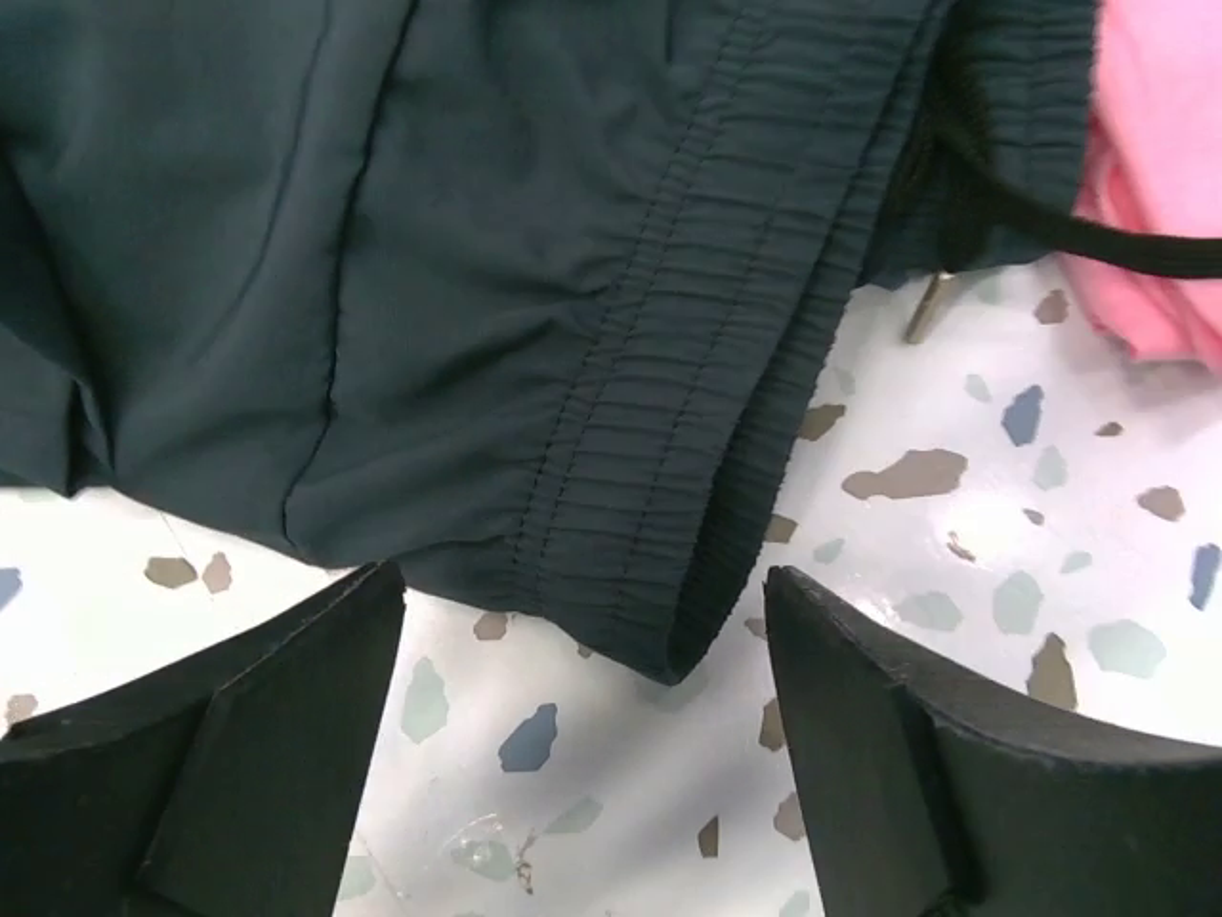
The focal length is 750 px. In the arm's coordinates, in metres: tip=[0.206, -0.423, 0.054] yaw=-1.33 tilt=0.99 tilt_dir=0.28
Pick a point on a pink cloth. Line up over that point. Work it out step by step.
Pink cloth: pixel (1156, 125)
Where the gripper would land: (582, 587)
Offset right in the picture ≈ 0.132 m
Offset up in the picture ≈ 0.105 m
Picture right, in the arm's axes = (cos(yaw), sin(yaw)) = (cos(-1.33), sin(-1.33)) = (0.238, -0.971)
Picture up, in the arm's axes = (-sin(yaw), cos(yaw)) = (0.971, 0.238)
Move = offset right × picture right + offset up × picture up = 0.132 × (0.238, -0.971) + 0.105 × (0.971, 0.238) = (0.133, -0.103) m
Goal = tip + move = (0.206, -0.423) + (0.133, -0.103) = (0.339, -0.526) m
Length of the move = √(0.133² + (-0.103)²) = 0.168 m
Lined up before moving (within 0.02 m)? 0.168 ≥ 0.02, so no
